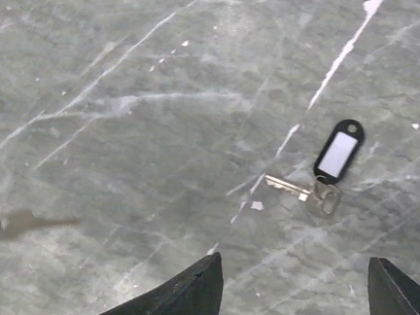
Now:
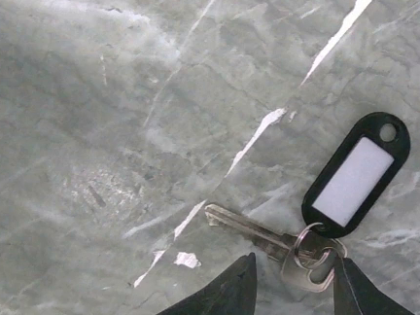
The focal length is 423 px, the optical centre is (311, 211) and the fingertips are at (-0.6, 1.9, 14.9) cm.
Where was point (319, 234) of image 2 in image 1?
[323, 182]
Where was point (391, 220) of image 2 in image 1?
[363, 174]
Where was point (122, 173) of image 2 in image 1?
[226, 163]
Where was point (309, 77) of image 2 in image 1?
[309, 108]
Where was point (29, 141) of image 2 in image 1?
[187, 152]
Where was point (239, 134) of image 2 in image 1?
[279, 138]
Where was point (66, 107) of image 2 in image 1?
[203, 135]
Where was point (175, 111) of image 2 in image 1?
[250, 131]
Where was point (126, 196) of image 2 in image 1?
[228, 174]
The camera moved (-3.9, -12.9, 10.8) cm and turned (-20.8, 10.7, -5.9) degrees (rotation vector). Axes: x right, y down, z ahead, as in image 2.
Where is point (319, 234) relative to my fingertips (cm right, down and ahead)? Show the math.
In image 1: (323, 182)
Lens distortion: small
Without the rotation = (323, 182) rotated by (20.8, -10.7, 5.9) degrees = (252, 12)
Shift in y = 12 − 234 = -222 px
Pixels from centre = 12 − 211 = -199 px
Depth = (focal length × move down − pixels from centre × move ahead) ÷ shift = (423 × (-12.9) − (-199) × 10.8) ÷ (-222) = (-5456.7 − (-2149.2)) ÷ (-222) = -3307.5 ÷ (-222) = 14.9 cm
Right of the camera = (x − centre x) × depth ÷ focal length = (319 − 311) × 14.9 ÷ 423 = 0.3 cm
Down from the camera = (y − centre y) × depth ÷ focal length = (234 − 211) × 14.9 ÷ 423 = 0.8 cm
Offset = (right, down, depth) − fingertips = (0.3, 0.8, 14.9) − (-0.6, 1.9, 14.9) = (0.9, -1.1, 0.0) cm
Would closing now pinch that exact spot? maybe
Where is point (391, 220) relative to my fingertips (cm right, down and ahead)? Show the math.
In image 1: (363, 174)
Lens distortion: small
Without the rotation = (363, 174) rotated by (20.8, -10.7, 5.9) degrees = (297, 9)
Shift in y = 9 − 220 = -211 px
Pixels from centre = 9 − 211 = -202 px
Depth = (focal length × move down − pixels from centre × move ahead) ÷ shift = (423 × (-12.9) − (-202) × 10.8) ÷ (-211) = (-5456.7 − (-2181.6)) ÷ (-211) = -3275.1 ÷ (-211) = 15.5 cm
Right of the camera = (x − centre x) × depth ÷ focal length = (391 − 311) × 15.5 ÷ 423 = 2.9 cm
Down from the camera = (y − centre y) × depth ÷ focal length = (220 − 211) × 15.5 ÷ 423 = 0.3 cm
Offset = (right, down, depth) − fingertips = (2.9, 0.3, 15.5) − (-0.6, 1.9, 14.9) = (3.5, -1.6, 0.6) cm
Would closing now pinch that exact spot? no
